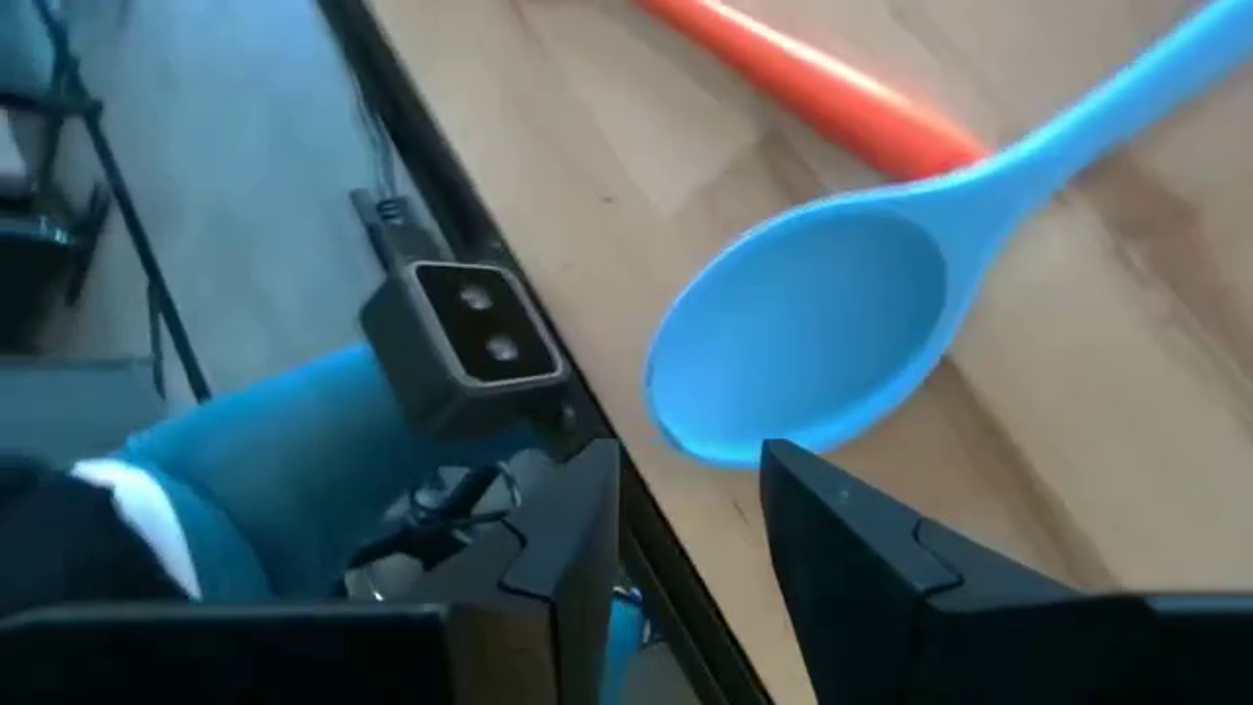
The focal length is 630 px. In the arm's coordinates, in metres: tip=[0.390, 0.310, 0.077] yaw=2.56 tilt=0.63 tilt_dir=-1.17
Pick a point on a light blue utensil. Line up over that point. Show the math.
Light blue utensil: at (807, 331)
Going straight down, the gripper lands at: (812, 416)
Error right in the image ≈ -0.002 m
Error up in the image ≈ 0.023 m
Image right, in the arm's axes = (cos(yaw), sin(yaw)) = (cos(2.56), sin(2.56)) = (-0.836, 0.549)
Image up, in the arm's axes = (-sin(yaw), cos(yaw)) = (-0.549, -0.836)
Move = error right * image right + error up * image up = -0.002 * (-0.836, 0.549) + 0.023 * (-0.549, -0.836) = (-0.011, -0.020) m
Target = tip + move = (0.390, 0.310) + (-0.011, -0.020) = (0.379, 0.290) m
Length of the move = sqrt((-0.011)^2 + (-0.020)^2) = 0.023 m
Lined up before moving (within 0.02 m)? 0.023 >= 0.02, so no
